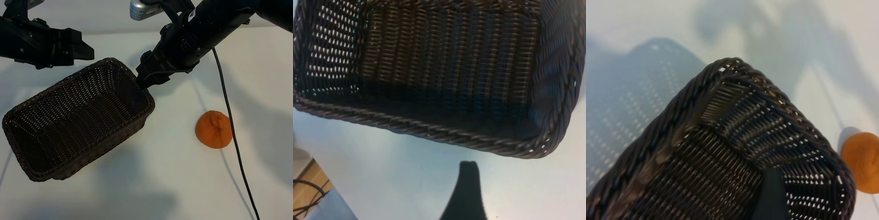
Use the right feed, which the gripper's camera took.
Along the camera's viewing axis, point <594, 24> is 0.225 m out.
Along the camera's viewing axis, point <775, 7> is 0.347 m out.
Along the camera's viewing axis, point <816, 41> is 0.381 m out.
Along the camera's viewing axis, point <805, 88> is 0.352 m out.
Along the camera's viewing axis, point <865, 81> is 0.432 m out.
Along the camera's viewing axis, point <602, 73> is 0.223 m out.
